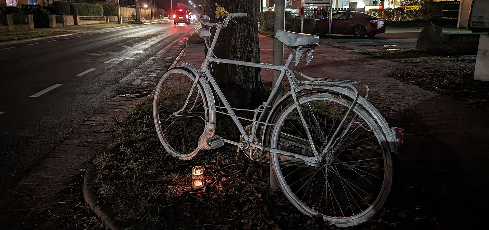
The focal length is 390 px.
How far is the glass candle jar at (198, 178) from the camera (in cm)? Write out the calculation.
Endpoints: (197, 166), (198, 188)
Actual size ≈ 20.4 cm
Apparent size = √((198 − 197)² + (188 − 166)²) = 22 px
Distance from the camera = focal length × actual size ÷ apparent size = 390 × 20.4 ÷ 22 = 361.6 cm
